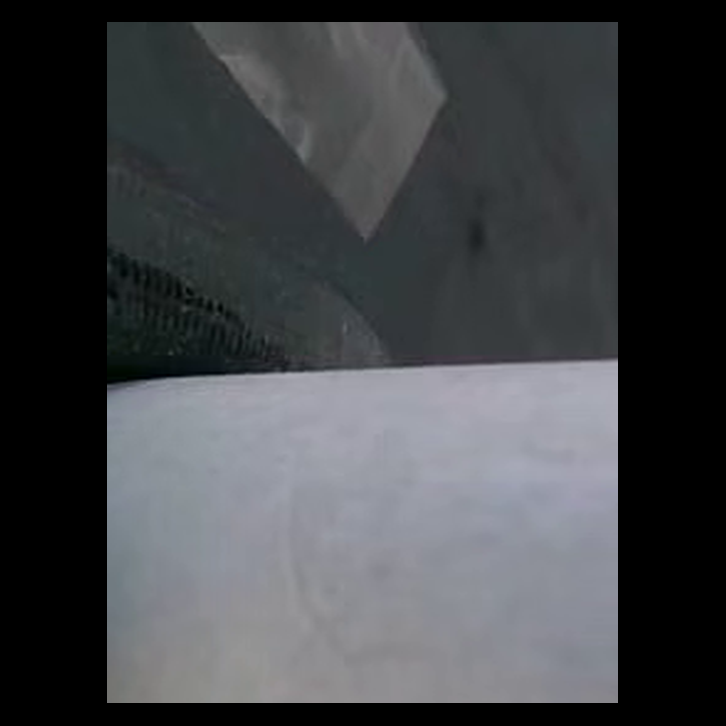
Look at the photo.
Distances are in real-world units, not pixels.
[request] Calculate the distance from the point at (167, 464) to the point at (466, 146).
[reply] 11 inches
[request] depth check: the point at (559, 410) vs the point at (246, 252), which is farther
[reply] the point at (246, 252)
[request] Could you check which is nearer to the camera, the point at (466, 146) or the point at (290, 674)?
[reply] the point at (290, 674)
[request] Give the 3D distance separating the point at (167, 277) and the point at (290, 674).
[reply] 1 inch
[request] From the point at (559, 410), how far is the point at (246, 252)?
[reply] 1 inch
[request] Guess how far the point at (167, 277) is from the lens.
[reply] 3 inches
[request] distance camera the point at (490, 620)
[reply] 2 inches
